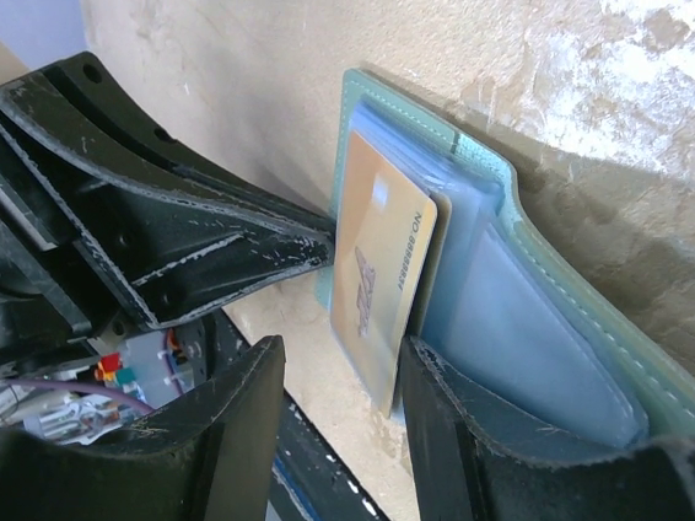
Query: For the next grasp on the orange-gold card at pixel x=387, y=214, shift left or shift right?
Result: right
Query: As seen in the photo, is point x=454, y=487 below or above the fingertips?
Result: below
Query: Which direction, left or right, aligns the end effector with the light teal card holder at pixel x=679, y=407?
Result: right
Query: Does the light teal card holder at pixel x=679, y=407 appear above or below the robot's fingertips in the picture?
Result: below
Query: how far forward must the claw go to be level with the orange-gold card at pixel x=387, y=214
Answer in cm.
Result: 2.6
